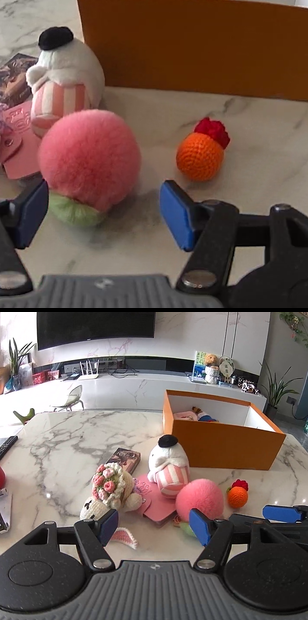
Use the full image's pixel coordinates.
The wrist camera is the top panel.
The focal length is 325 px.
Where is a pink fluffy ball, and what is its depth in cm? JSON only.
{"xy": [90, 160], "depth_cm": 23.0}
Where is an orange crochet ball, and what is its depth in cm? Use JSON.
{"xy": [200, 156], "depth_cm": 25.9}
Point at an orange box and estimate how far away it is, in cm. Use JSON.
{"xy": [215, 54], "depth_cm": 32.2}
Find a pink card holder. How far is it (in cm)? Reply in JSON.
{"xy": [16, 143], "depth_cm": 31.1}
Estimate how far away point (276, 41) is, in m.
0.290
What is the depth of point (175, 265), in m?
0.230
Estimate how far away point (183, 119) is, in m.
0.338
